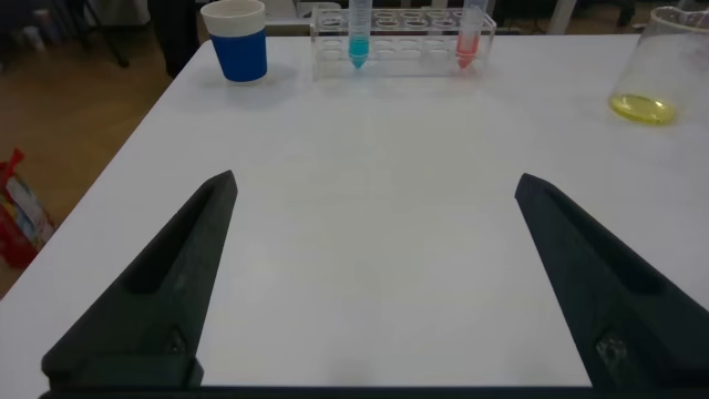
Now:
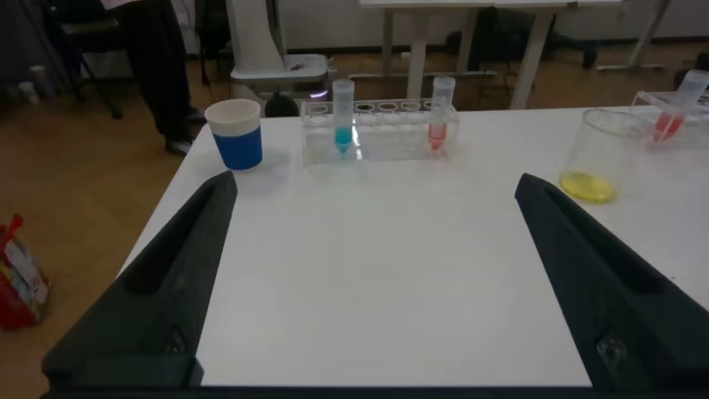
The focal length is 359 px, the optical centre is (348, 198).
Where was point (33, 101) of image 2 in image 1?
[39, 48]
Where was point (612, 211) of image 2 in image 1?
[671, 135]
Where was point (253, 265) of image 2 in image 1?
[251, 173]
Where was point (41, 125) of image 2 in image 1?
[47, 72]
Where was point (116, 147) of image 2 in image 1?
[123, 95]
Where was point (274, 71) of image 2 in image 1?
[285, 18]
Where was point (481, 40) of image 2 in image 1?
out of view
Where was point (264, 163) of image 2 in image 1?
[268, 76]
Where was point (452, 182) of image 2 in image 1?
[482, 100]
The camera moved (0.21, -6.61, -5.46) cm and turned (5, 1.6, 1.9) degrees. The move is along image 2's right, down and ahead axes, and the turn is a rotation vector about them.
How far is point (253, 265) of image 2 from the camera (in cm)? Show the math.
Same point in image 1: (251, 173)
Lens distortion: small
With the camera's turn undone = (251, 173) rotated by (-5, -1.6, -1.9) degrees = (240, 208)
Shift in y = 208 − 265 = -57 px
Pixels from centre = 208 − 198 = 10 px
Depth = (focal length × move down − pixels from centre × move ahead) / shift = (359 × (-6.61) − 10 × (-5.46)) / (-57) = (-2372.99 − (-54.6)) / (-57) = -2318.39 / (-57) = 40.7 cm
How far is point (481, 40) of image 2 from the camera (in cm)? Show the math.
Same point in image 1: out of view, so can't triangulate
Estimated depth ≈ 302.9 cm
